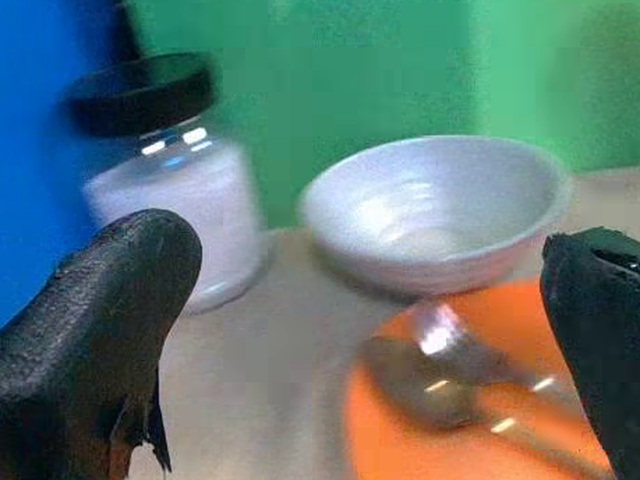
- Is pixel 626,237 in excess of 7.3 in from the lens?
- nope
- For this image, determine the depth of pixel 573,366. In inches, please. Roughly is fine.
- approximately 4 in
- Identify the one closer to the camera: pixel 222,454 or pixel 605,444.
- pixel 605,444
